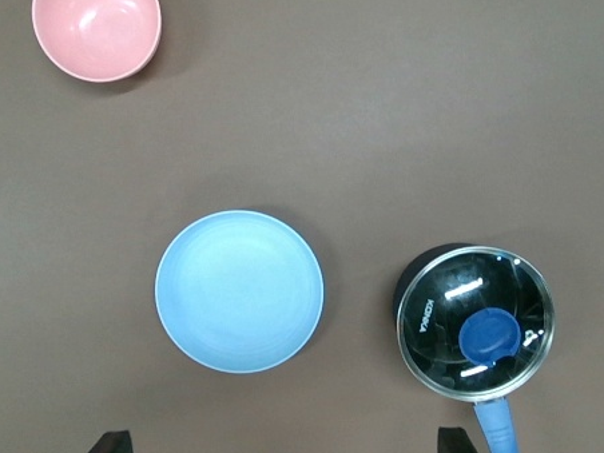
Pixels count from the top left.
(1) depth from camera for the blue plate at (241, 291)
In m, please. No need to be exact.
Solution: about 0.64 m
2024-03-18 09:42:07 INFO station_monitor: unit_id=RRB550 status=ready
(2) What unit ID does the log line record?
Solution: The log line records the unit ID RRB550.
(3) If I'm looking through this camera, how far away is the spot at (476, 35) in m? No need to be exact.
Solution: about 0.61 m
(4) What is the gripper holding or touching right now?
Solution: Nothing
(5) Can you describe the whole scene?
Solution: A pink bowl, a light blue plate and a small pot with a glass lid sit spread out on a plain surface, seen from above. The pot has a blue handle and a blue lid knob, and the bowl is partly cut off at the top left. Two dark gripper tips show at the bottom edge.
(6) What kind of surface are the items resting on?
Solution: They are resting on a plain, smooth grey-brown surface.
